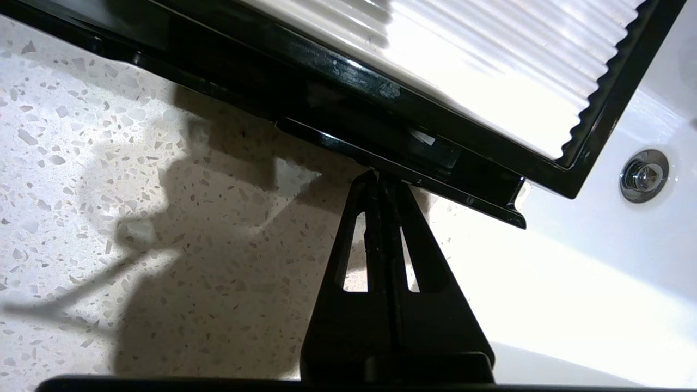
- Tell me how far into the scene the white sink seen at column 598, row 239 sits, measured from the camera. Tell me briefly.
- 38.1 cm from the camera.
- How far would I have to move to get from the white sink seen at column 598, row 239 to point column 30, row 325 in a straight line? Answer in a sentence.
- My estimate is 47.0 cm.
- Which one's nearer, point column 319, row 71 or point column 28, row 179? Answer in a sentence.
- It's point column 319, row 71.
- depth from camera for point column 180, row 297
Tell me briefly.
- Roughly 16.5 cm.
